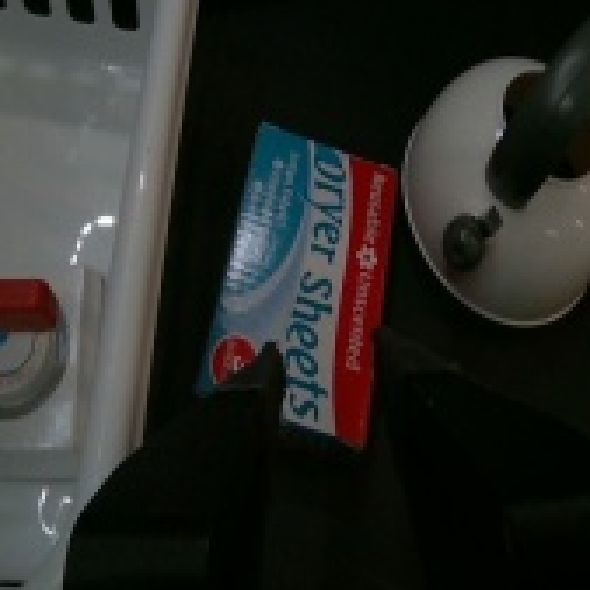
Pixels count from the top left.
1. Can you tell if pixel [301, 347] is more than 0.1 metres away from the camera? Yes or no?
yes
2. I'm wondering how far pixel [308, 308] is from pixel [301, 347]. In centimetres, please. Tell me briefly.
Straight-line distance, pixel [301, 347] to pixel [308, 308]: 1.5 centimetres.
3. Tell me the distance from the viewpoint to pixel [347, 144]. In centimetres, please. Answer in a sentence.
Pixel [347, 144] is at a depth of 34.4 centimetres.
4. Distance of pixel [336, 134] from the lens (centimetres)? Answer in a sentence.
The distance between the lens and pixel [336, 134] is 34.5 centimetres.
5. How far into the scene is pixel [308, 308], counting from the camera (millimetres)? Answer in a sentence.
Pixel [308, 308] has a depth from the camera of 268 millimetres.
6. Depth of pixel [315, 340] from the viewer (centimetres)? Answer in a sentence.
Pixel [315, 340] sits 26.4 centimetres from the camera.
